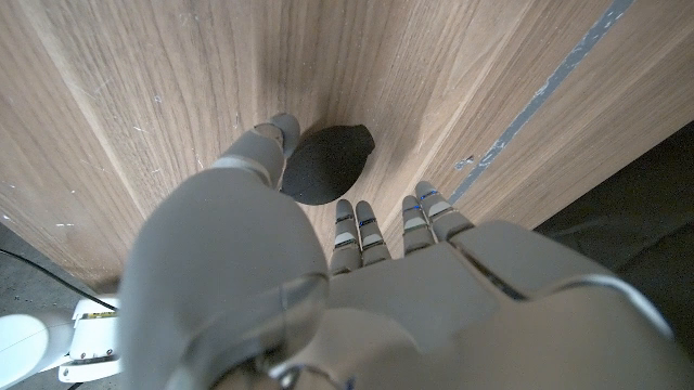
Compute the norm of the vector from the bulb near [324, 163] to the spot at pixel [380, 72]. In centimeters, please. Number only. 7.4
Give me the range from the camera to the bulb near [324, 163]. In centimeters, please. Number only. 18.6
Is it the case that the spot at pixel [521, 198] lies farther from the camera than the spot at pixel [380, 72]? (yes/no) Yes.
Give the depth of the spot at pixel [115, 53] relative to the camera. In centimeters, please. Number only. 13.9
camera to the spot at pixel [205, 27] distance pls
In centimeters, please. Number only. 13.8
